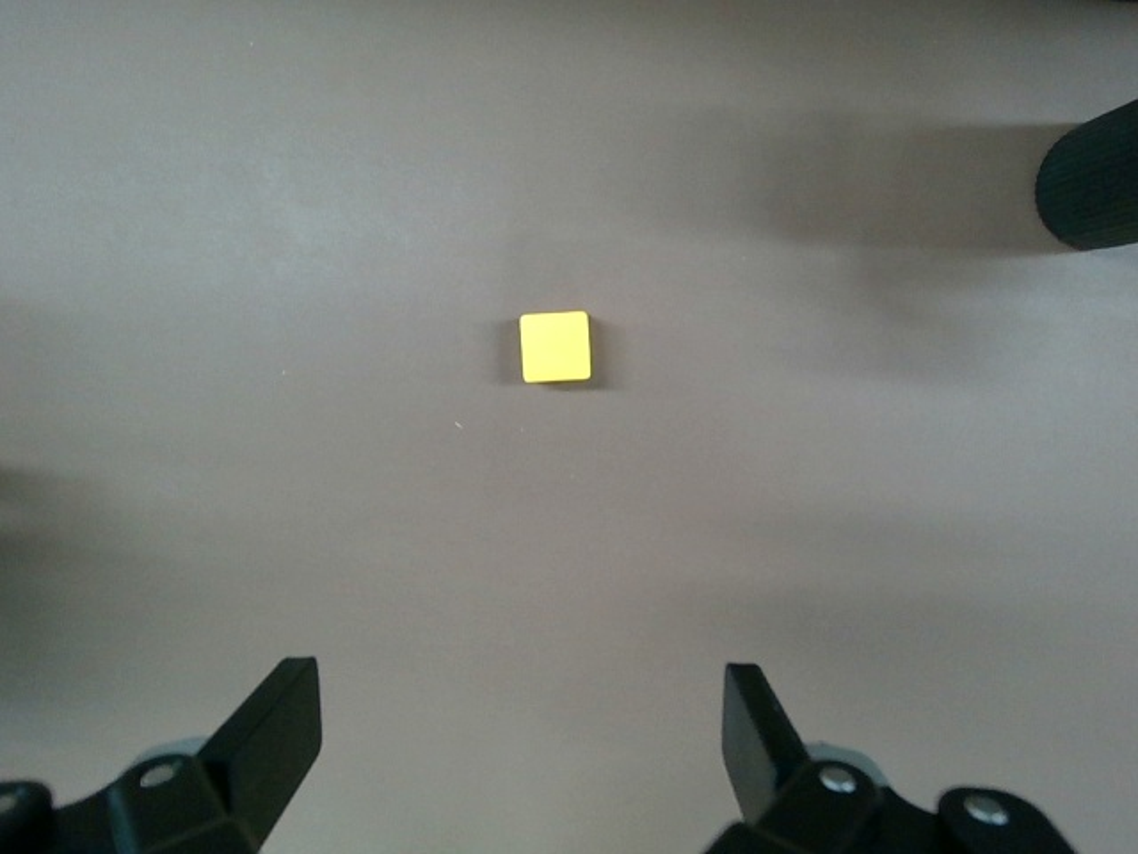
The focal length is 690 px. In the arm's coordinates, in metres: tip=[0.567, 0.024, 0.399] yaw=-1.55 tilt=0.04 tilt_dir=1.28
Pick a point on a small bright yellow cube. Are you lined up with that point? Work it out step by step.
Small bright yellow cube: pixel (555, 338)
Where the gripper would land: (575, 451)
Error right in the image ≈ -0.011 m
Error up in the image ≈ 0.090 m
Image right, in the arm's axes = (cos(yaw), sin(yaw)) = (cos(-1.55), sin(-1.55)) = (0.021, -1.000)
Image up, in the arm's axes = (-sin(yaw), cos(yaw)) = (1.000, 0.021)
Move = error right · image right + error up · image up = -0.011 · (0.021, -1.000) + 0.090 · (1.000, 0.021) = (0.090, 0.013) m
New position = tip + move = (0.567, 0.024) + (0.090, 0.013) = (0.657, 0.037) m
Distance to move = √(0.090² + 0.013²) = 0.091 m
Lined up (within 0.02 m)? 0.091 ≥ 0.02, so no
